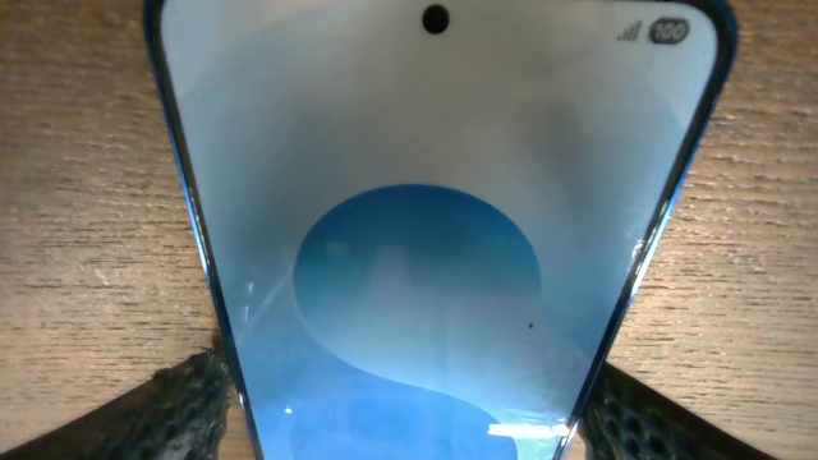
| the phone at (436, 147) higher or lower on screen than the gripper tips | higher |
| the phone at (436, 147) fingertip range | 5.6 cm |
